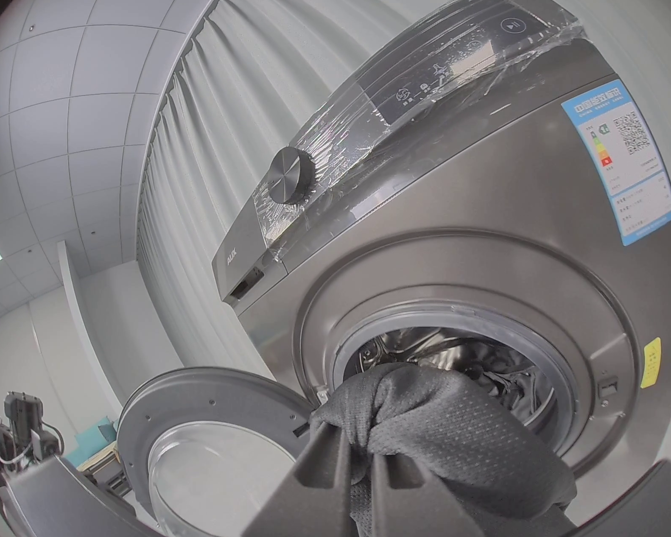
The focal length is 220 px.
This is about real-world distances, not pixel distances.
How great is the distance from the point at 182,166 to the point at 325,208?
1825 millimetres

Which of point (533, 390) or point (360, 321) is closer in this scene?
point (360, 321)

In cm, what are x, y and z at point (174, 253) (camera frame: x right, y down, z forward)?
(-155.9, -17.4, 188.6)

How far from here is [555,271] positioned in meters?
0.120

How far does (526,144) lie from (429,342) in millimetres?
500

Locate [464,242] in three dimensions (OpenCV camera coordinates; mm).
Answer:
(103, -23, 159)

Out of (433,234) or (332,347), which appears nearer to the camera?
(433,234)

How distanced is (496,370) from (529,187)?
1.779 feet

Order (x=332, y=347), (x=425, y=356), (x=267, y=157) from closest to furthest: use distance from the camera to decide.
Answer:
(x=332, y=347), (x=425, y=356), (x=267, y=157)

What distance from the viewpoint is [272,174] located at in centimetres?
22.9

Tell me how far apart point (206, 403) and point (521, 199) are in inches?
17.62

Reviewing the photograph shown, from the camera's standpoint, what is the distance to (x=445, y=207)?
15.4 cm

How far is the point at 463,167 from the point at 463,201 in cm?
2.5

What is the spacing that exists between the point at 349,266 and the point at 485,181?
0.488 ft

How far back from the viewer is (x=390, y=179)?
170mm

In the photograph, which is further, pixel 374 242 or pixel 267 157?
pixel 267 157

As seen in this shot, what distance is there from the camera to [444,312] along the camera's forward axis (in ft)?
0.587

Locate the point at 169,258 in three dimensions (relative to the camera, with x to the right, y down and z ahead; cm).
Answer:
(-174.4, -13.3, 202.5)

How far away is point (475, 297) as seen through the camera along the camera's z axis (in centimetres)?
16.6

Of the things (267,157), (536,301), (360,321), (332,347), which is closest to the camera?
(536,301)

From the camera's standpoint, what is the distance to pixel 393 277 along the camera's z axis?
208mm

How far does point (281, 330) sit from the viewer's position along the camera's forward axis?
1.072 ft

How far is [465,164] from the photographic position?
0.445 feet
